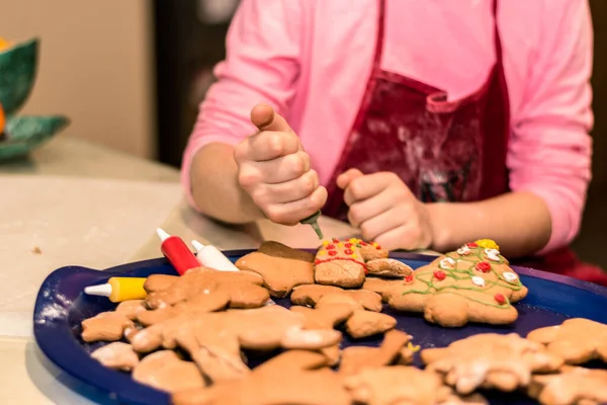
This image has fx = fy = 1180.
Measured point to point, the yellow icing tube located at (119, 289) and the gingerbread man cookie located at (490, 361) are 10 in apart.
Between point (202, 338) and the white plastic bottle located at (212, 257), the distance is 5 in.
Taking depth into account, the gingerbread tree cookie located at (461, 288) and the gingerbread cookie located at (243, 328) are 6 in apart.
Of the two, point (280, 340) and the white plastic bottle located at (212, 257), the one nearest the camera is point (280, 340).
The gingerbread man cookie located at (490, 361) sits 25 in from the camera.
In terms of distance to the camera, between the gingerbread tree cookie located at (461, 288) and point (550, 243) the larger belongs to point (550, 243).
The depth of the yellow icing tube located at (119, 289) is 29 in.
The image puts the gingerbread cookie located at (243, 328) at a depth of 26 in.
